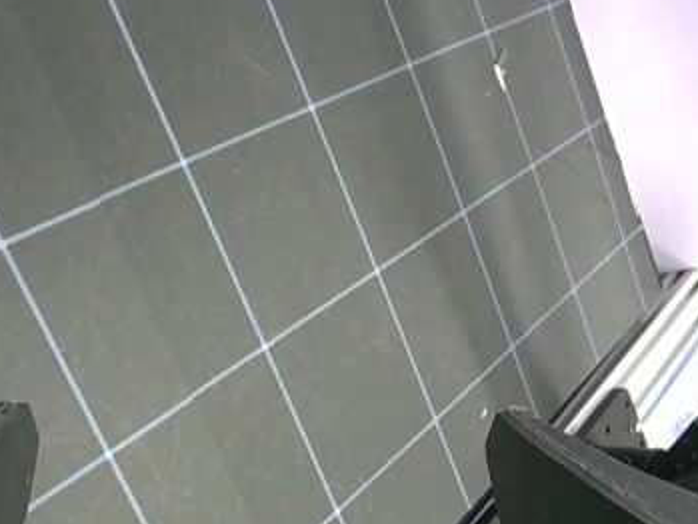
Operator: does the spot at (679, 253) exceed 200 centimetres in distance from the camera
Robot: no
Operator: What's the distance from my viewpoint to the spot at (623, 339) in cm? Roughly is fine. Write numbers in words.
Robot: seventy-two centimetres
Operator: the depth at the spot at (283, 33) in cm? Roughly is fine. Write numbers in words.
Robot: forty-eight centimetres
